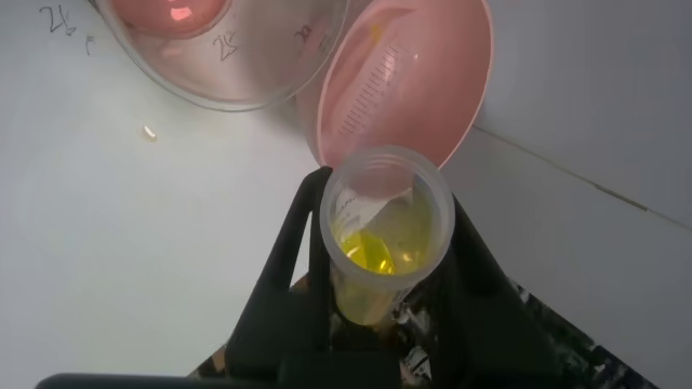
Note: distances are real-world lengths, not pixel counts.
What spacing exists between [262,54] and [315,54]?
1.52 inches

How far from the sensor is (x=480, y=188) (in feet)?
1.69

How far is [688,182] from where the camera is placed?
0.27 m

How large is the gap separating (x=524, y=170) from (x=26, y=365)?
49.0cm

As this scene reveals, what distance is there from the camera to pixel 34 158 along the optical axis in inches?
7.19

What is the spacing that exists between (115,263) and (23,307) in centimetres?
5.5

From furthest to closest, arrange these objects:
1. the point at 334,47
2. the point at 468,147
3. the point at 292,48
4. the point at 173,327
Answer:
the point at 468,147, the point at 173,327, the point at 292,48, the point at 334,47

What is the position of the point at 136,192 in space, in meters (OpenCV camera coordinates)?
(-0.133, -0.004, 0.224)

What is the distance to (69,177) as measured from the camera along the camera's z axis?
0.20m

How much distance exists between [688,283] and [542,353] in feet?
1.29

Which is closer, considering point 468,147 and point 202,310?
point 202,310

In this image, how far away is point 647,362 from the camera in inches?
18.33

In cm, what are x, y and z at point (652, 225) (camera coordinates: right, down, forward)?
(28.4, 2.5, 31.9)

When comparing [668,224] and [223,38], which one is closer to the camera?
[223,38]

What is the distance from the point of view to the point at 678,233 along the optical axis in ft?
0.99

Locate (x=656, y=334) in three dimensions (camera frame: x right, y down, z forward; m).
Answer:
(0.373, 0.162, 0.414)

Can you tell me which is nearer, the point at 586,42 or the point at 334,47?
the point at 334,47

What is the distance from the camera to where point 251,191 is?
277mm

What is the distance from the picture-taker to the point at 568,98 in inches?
11.87

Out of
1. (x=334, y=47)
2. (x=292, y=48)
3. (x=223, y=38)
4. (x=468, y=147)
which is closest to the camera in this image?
(x=334, y=47)

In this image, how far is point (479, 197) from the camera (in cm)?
52.8

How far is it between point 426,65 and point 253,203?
0.18 metres

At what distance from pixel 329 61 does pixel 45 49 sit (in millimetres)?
134
